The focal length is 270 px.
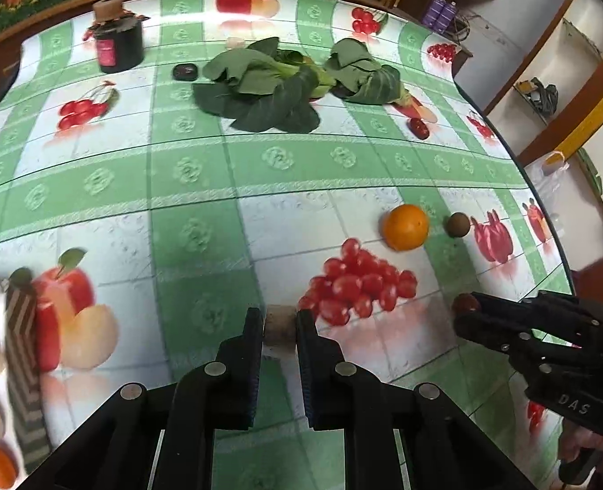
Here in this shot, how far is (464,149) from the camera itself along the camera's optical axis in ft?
1.047

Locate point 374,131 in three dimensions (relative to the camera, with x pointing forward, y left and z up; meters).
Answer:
(0.260, -0.077, 0.117)

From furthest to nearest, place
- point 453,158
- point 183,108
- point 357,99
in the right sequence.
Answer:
point 453,158, point 357,99, point 183,108

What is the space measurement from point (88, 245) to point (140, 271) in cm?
4.3

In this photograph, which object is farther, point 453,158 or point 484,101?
point 484,101

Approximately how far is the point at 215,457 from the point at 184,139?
217 millimetres

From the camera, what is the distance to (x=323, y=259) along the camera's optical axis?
177 millimetres

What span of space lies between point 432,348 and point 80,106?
0.375 metres

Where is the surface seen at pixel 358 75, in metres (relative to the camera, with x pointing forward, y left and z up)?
(0.259, -0.066, 0.188)

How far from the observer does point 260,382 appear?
0.438 ft

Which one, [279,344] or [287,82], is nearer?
[279,344]

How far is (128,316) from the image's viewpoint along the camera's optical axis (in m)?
0.126

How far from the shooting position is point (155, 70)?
0.223 m

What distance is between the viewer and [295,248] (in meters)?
0.174

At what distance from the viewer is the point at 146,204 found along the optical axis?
0.157 m

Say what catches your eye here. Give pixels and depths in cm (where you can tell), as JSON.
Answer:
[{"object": "date", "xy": [463, 303], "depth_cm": 15.2}, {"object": "dark fruit", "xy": [185, 71], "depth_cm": 21.2}, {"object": "dark jar", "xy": [119, 39]}]

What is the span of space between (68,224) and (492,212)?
1.361 ft

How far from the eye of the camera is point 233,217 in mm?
171
